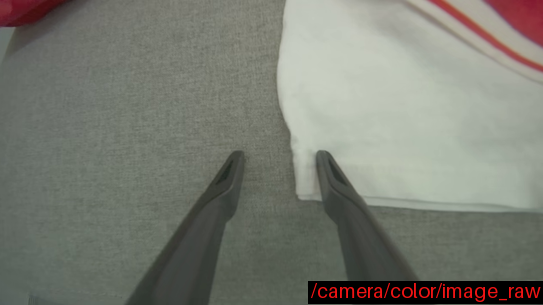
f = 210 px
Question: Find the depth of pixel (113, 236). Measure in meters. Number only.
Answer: 0.112

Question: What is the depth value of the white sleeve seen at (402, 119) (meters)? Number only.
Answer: 0.097

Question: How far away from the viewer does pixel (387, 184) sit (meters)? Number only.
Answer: 0.097

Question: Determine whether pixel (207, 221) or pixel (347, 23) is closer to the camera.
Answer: pixel (207, 221)

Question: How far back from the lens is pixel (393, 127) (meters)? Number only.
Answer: 0.098

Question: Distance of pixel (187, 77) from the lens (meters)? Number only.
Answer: 0.115

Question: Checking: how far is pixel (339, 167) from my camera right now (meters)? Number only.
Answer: 0.091

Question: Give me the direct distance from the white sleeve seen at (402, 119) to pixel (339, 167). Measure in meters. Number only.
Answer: 0.040

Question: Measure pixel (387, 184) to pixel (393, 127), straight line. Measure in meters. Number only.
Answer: 0.027

